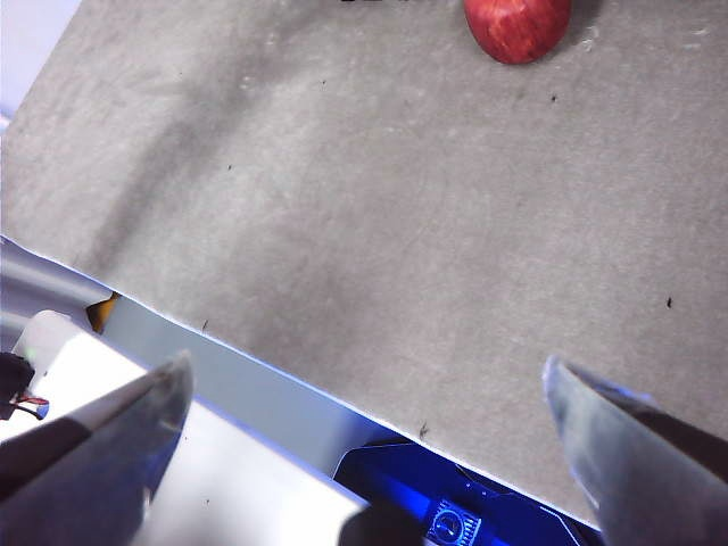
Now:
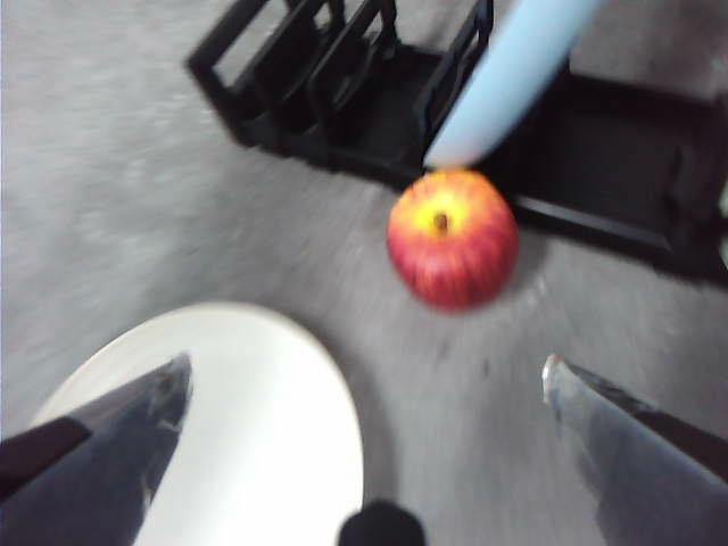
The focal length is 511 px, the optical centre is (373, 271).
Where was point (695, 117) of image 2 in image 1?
out of view
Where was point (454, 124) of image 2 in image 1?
out of view
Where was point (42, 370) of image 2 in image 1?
[238, 177]
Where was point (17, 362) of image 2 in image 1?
[221, 176]
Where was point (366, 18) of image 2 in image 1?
out of view
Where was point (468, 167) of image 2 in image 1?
out of view
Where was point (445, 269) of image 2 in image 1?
[509, 10]
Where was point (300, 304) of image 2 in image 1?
[408, 92]
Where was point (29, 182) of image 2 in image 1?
[200, 66]
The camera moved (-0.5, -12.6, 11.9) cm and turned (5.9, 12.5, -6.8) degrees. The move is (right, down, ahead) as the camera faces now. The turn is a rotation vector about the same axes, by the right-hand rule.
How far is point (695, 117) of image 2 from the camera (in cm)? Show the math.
Same point in image 1: out of view, so can't triangulate
Estimated depth ≈ 30.7 cm
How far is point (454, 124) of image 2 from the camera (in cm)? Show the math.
Same point in image 1: out of view, so can't triangulate
Estimated depth ≈ 22.3 cm
